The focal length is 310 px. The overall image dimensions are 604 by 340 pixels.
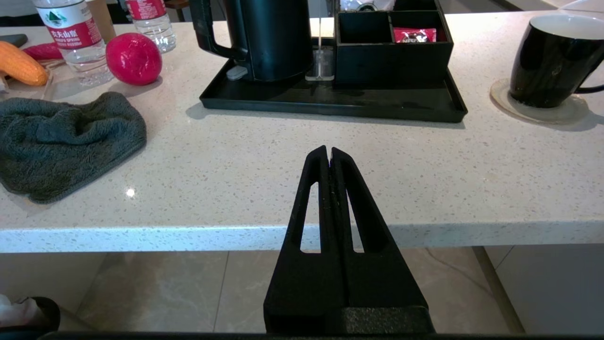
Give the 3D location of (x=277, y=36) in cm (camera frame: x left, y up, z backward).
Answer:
(3.9, 19.8, -44.3)

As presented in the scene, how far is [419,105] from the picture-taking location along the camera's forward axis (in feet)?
1.428

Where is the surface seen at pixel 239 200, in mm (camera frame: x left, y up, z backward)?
(67, -28, -322)

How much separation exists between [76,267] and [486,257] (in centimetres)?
159.2

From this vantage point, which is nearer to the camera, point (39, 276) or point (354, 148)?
point (354, 148)

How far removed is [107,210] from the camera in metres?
0.317

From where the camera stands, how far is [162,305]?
1128 millimetres

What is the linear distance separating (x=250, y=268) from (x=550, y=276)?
97.8 cm

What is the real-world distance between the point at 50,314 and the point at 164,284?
414mm

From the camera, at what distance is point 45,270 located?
103.5 centimetres

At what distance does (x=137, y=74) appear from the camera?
1.548 ft

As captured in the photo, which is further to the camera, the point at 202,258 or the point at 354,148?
the point at 202,258

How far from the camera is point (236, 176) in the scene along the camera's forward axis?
348mm

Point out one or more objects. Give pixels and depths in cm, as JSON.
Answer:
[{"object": "black kettle", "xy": [279, 37], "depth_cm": 44.4}, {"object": "black cup", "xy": [548, 62], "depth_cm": 37.7}]

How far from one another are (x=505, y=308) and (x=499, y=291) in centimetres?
5.9

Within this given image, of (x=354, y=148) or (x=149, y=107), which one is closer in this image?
(x=354, y=148)

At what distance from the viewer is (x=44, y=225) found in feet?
1.000

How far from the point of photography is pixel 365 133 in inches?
15.62
